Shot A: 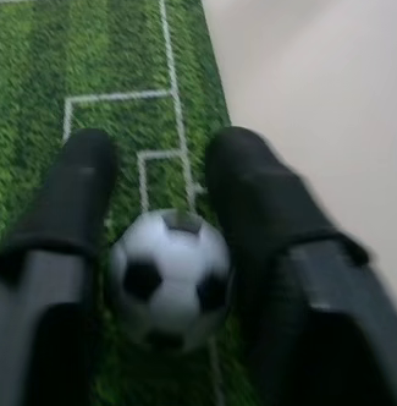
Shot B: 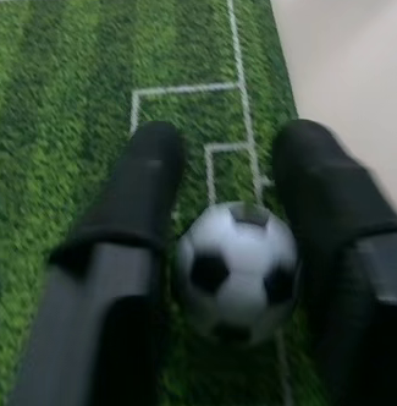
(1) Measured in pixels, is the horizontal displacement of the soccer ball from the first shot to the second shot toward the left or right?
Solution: Right.
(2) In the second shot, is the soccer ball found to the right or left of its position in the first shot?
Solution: Right.
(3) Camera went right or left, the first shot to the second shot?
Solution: Left.
